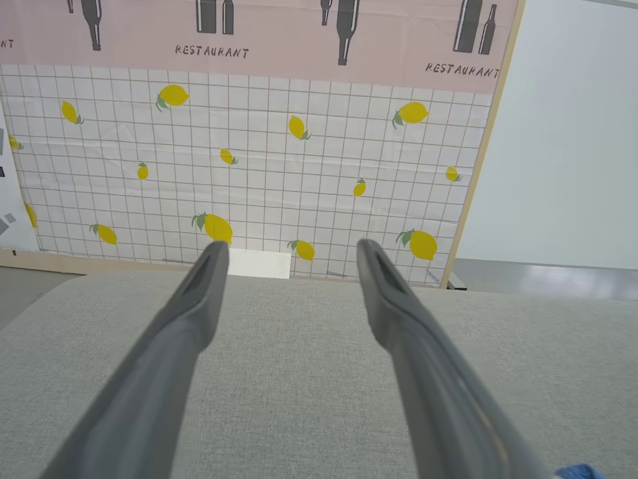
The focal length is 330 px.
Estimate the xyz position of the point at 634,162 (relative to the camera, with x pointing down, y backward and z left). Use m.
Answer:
(-0.247, -1.102, -1.009)

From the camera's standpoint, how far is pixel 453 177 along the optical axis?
2.928ft

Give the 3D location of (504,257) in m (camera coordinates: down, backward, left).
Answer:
(0.063, -1.220, -0.650)

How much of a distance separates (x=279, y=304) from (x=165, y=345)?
0.32m

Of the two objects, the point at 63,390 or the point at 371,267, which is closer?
the point at 371,267

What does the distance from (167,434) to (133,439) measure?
10mm

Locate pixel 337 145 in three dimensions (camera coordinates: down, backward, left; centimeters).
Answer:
(-24.3, -83.5, -4.6)

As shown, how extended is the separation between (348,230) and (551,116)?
70.5cm

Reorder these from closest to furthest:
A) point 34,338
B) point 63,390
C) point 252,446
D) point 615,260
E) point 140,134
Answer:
point 252,446, point 63,390, point 34,338, point 140,134, point 615,260

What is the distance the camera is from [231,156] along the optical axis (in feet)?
2.71

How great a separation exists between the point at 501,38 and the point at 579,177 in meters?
0.60

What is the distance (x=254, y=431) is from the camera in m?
0.23

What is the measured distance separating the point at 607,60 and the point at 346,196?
2.801 ft

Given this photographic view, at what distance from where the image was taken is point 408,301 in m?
0.08

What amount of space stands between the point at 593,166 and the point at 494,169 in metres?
0.33

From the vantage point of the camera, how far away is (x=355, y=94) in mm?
786

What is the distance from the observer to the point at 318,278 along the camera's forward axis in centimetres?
98.6

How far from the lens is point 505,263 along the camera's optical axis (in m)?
1.23

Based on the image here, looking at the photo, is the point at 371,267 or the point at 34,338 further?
the point at 34,338

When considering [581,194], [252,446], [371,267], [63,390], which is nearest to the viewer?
[371,267]

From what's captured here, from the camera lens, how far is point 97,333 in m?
0.31

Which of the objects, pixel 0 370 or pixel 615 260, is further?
pixel 615 260

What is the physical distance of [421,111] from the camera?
81.5 cm
